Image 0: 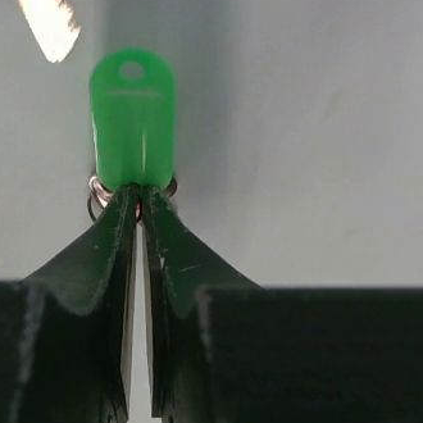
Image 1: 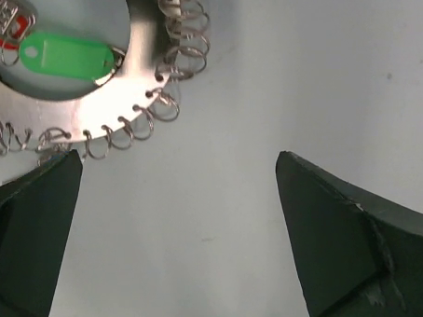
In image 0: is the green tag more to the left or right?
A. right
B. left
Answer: B.
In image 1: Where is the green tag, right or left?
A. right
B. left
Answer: B.
